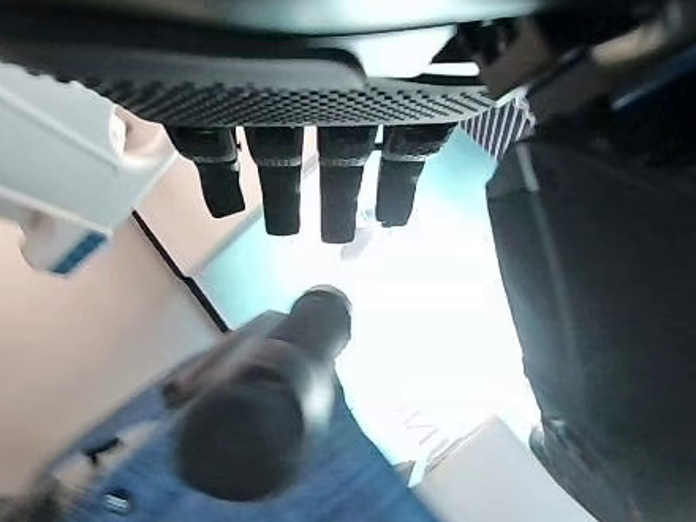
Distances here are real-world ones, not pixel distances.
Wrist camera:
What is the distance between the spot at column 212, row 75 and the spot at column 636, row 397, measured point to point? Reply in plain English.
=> About 2.9 inches apart.
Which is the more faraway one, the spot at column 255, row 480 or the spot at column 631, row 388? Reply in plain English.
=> The spot at column 255, row 480 is deeper.
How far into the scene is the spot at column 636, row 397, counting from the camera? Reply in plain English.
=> 2.7 inches.
